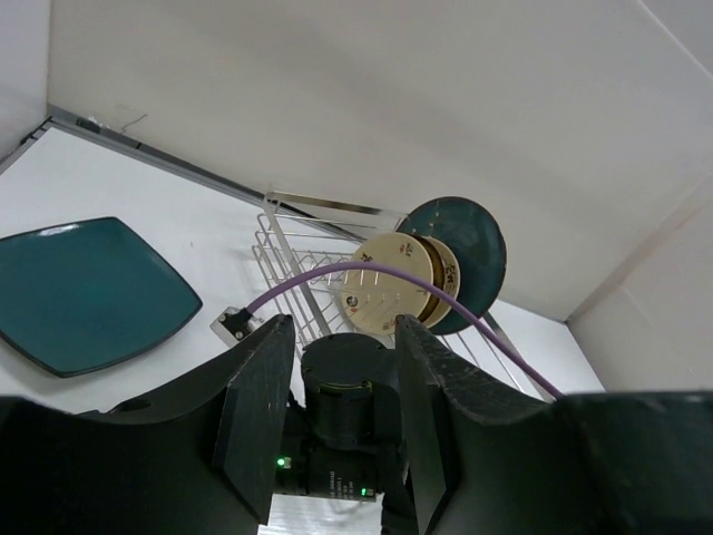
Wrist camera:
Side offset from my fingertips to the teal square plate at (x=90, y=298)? Left 10.6 inches.
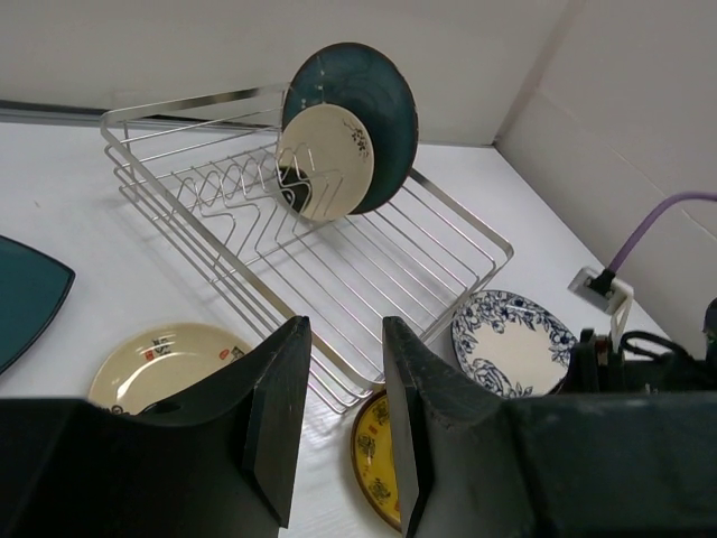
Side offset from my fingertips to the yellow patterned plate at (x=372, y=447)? Right 0.7 inches.
